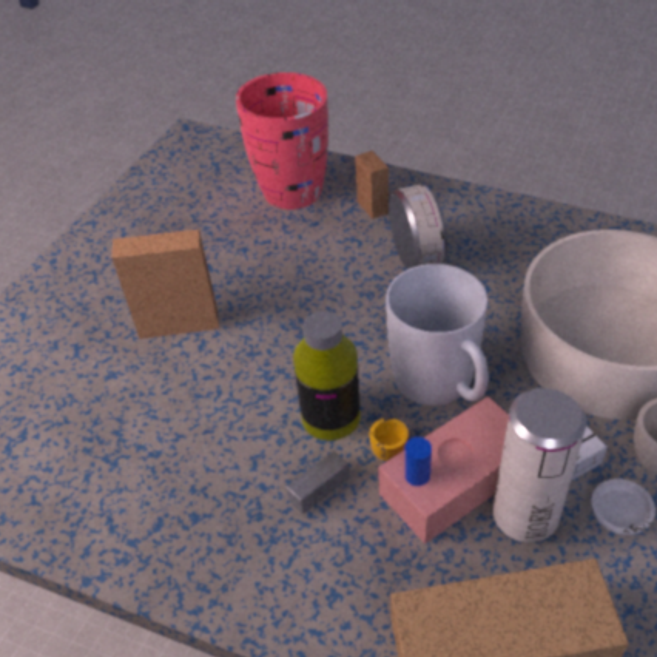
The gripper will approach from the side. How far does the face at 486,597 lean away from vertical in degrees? 90
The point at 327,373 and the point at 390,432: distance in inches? 4
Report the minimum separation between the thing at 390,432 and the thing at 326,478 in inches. 1
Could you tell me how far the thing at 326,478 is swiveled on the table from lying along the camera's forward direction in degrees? 52
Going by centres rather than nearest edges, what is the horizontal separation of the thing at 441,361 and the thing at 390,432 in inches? 4
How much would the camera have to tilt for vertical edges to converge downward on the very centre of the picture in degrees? 45
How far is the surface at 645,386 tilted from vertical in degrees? 2
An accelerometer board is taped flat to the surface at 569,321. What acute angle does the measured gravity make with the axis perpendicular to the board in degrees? 0
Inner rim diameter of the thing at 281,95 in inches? 3
